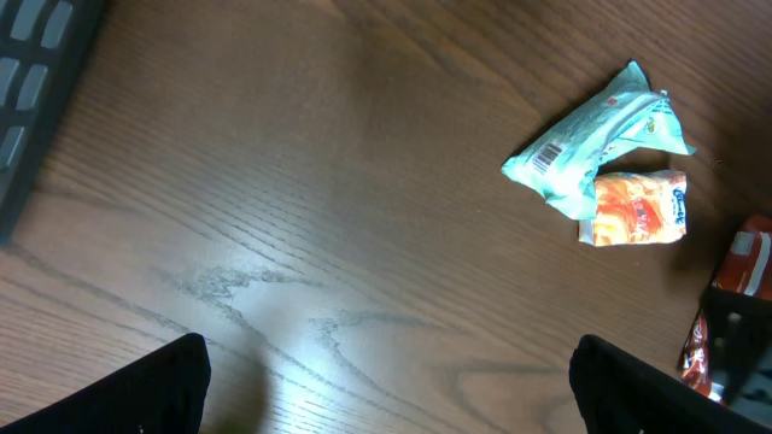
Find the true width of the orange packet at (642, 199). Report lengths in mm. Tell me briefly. Width-wise, the orange packet at (642, 199) comes in at 67 mm.
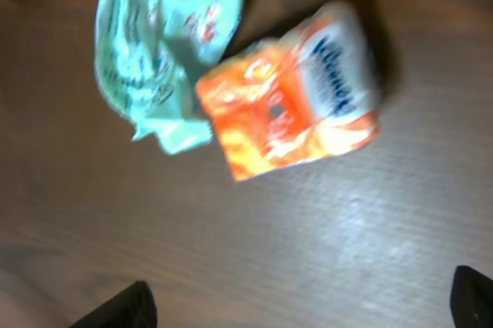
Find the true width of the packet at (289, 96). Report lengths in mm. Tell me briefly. Width-wise, the packet at (289, 96) comes in at 50 mm.
